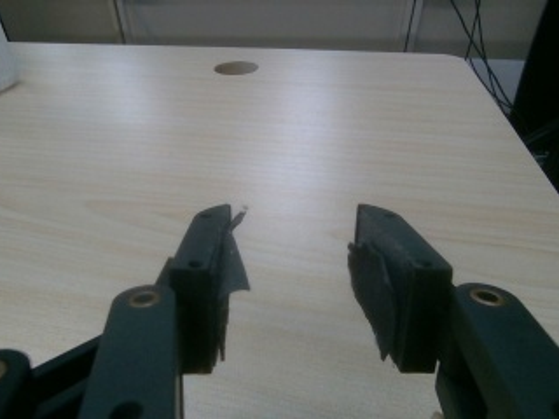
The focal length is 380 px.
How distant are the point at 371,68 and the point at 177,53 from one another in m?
0.248

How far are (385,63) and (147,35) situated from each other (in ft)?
4.888

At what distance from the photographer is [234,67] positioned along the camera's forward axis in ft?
1.459

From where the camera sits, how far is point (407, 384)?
144 mm

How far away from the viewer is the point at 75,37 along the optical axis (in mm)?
1633

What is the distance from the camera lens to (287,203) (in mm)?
233

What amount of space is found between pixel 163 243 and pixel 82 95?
253 mm

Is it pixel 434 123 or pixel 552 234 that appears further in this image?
pixel 434 123

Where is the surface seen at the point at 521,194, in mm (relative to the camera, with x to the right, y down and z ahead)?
(153, -9, 247)

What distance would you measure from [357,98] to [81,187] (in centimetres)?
25.9

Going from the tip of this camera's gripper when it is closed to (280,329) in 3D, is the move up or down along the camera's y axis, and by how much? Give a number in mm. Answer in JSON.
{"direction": "down", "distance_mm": 44}

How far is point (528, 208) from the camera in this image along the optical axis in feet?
0.772

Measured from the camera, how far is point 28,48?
50.4 centimetres

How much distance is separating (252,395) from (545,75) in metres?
1.354

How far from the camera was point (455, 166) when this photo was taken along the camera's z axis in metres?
0.273

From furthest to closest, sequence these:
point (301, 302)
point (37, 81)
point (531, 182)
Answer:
point (37, 81) → point (531, 182) → point (301, 302)

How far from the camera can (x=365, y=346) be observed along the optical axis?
0.514ft

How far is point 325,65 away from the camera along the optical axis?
1.486 ft

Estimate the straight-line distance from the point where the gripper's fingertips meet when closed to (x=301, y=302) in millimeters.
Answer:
70

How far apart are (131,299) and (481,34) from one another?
1.715m

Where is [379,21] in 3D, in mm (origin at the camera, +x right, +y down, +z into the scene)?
(387, -728, 1487)

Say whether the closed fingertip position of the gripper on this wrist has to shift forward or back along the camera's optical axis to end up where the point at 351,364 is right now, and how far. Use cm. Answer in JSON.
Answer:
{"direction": "forward", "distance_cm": 3.8}

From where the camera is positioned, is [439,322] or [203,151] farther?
[203,151]

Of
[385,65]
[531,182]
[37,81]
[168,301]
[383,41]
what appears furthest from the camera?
[383,41]

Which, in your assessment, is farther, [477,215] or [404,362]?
[477,215]

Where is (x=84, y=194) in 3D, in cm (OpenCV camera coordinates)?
(-12.4, -0.9, 23.5)

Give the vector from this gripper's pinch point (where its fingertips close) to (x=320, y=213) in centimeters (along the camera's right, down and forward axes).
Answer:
(2.1, -0.4, 11.3)
